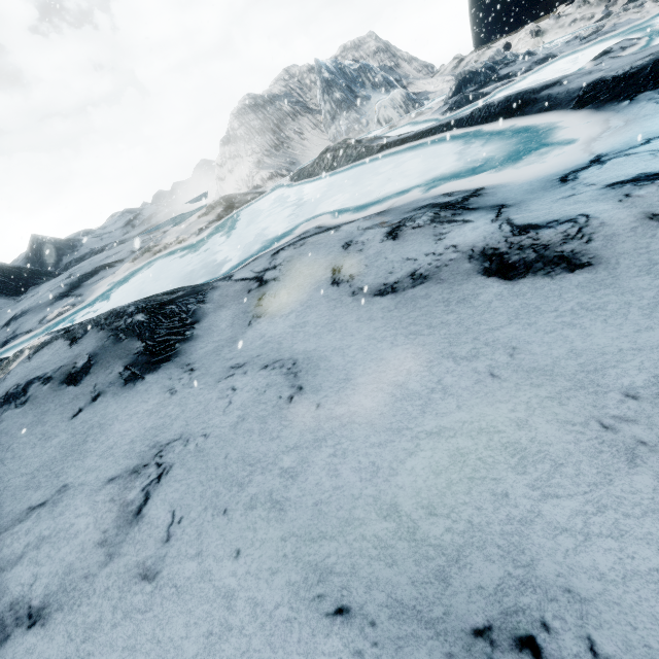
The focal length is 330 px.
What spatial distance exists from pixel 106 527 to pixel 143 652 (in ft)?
3.66

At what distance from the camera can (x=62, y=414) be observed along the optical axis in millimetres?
4668

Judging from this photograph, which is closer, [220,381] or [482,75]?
[220,381]

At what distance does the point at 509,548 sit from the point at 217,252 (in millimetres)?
12427

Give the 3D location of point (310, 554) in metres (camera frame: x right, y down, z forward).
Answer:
(-0.12, 1.37, 2.01)

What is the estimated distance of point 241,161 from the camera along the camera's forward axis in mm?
22109

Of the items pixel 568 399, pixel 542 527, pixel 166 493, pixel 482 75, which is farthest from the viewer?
pixel 482 75

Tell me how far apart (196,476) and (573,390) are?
296cm

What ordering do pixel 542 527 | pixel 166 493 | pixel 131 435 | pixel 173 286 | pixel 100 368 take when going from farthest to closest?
1. pixel 173 286
2. pixel 100 368
3. pixel 131 435
4. pixel 166 493
5. pixel 542 527

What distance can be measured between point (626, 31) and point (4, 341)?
27646 millimetres

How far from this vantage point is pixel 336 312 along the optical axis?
4230 millimetres

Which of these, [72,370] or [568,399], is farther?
[72,370]

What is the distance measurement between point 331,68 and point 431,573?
3047cm

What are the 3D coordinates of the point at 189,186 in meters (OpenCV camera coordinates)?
(-22.07, -22.56, 52.12)

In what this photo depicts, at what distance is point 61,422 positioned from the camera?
178 inches

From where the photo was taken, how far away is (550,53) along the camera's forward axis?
15.0m

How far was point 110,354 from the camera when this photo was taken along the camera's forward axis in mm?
5438

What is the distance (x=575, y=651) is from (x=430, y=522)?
73 cm

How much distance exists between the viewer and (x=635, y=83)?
257 inches

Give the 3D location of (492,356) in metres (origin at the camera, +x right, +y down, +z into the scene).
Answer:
(1.33, 0.22, 2.68)

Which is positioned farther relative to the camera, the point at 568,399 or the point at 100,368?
the point at 100,368

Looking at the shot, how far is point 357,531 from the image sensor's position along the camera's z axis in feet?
6.63

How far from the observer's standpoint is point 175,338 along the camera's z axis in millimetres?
5562
